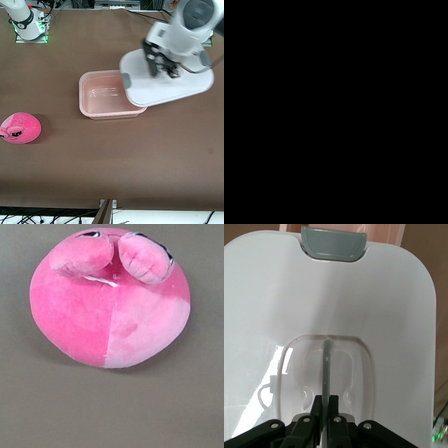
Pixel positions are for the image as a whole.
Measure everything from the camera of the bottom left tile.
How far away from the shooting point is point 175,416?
1.737 feet

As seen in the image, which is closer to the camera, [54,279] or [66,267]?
[66,267]

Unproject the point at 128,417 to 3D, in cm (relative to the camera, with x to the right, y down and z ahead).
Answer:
(2.4, 11.8, 53.1)

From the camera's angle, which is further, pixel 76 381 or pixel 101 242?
pixel 76 381

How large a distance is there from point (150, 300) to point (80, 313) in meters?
0.074

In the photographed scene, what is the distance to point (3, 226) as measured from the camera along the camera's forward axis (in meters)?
0.518

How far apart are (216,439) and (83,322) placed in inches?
10.88

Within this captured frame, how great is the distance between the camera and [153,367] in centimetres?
52.6

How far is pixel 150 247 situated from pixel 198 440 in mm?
309

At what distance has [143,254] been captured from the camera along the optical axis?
342 millimetres

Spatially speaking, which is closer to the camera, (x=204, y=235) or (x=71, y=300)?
(x=71, y=300)

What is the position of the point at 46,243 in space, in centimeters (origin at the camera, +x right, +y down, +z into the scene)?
(-8.9, -12.3, 51.8)

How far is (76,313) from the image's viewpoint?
40.2cm

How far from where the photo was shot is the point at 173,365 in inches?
20.66

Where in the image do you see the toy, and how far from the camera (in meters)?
(109, 297), 0.386 meters

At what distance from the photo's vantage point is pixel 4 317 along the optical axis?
52.6 cm

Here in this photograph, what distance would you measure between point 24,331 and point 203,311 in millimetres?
248

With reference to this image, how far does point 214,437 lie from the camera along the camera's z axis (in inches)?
20.85
